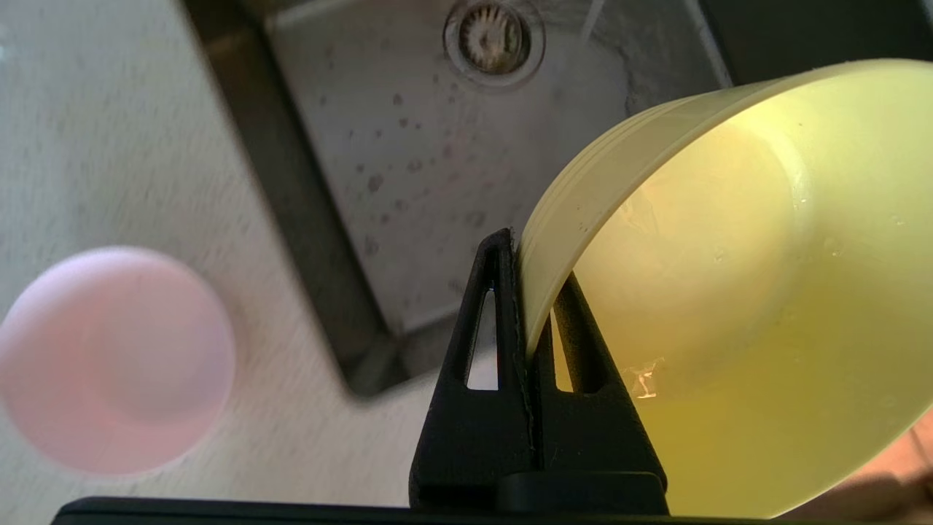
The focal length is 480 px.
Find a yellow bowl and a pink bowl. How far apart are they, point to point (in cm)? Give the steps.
Yellow bowl: at (728, 305), depth ≈ 18.0 cm
Pink bowl: at (109, 361), depth ≈ 28.4 cm
Offset in the image plane ≈ 32.0 cm
Depth offset = 28.4 − 18.0 = 10.4 cm
Total distance = √(offset in the image plane² + depth offset²) = √(32.0² + 10.4²) = 33.6 cm
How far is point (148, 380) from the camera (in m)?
0.285
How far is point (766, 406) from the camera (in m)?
0.172
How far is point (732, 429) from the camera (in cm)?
17.1
